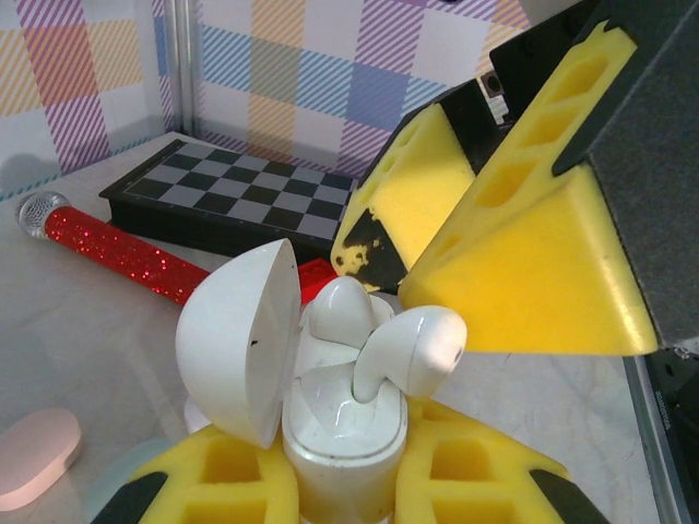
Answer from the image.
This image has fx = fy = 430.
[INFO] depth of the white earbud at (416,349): 64 millimeters
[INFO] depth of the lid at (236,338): 60 millimeters
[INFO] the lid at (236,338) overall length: 31 millimeters
